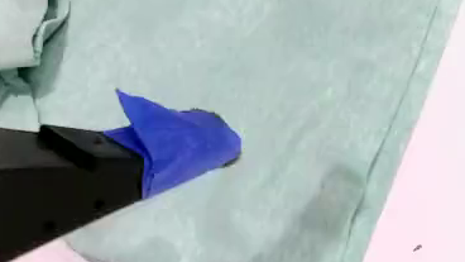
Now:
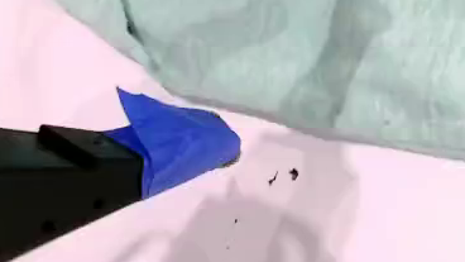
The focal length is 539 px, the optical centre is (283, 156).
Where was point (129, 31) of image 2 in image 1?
hidden
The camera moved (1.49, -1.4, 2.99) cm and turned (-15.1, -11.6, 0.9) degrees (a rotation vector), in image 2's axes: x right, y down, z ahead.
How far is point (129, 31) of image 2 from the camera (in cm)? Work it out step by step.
Same point in image 1: hidden, so can't triangulate
Estimated depth ≈ 16.9 cm
